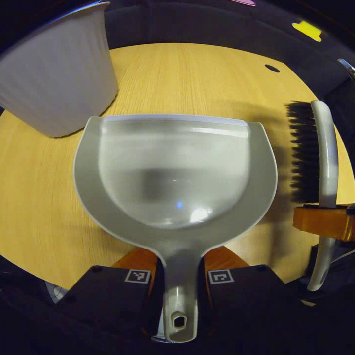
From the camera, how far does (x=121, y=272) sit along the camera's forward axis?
0.243ft

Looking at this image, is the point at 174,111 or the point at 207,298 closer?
the point at 207,298

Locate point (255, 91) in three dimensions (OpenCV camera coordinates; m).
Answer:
(0.109, -0.140, 0.172)

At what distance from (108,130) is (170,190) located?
96 millimetres

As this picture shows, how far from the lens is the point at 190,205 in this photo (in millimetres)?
144

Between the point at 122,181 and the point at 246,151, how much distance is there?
133 mm

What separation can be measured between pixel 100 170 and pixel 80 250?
9.9 centimetres

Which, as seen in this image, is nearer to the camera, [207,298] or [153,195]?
[207,298]

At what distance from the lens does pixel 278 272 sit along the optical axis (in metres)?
0.12

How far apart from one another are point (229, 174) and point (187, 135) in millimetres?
62

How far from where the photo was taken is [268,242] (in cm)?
13.1

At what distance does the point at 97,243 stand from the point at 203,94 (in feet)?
0.73

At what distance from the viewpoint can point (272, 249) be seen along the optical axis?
12.9 centimetres

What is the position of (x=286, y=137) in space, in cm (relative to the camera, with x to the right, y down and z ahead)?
(13.6, -5.8, 15.8)

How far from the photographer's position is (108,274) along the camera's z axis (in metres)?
0.07

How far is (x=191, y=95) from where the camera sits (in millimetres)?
163

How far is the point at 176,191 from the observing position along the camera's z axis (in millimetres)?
147

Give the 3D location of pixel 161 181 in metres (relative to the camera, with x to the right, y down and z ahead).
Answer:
(-0.015, 0.004, 0.148)

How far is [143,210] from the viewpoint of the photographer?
14.2 centimetres

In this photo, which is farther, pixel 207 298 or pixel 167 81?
pixel 167 81

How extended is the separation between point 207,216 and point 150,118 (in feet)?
0.39
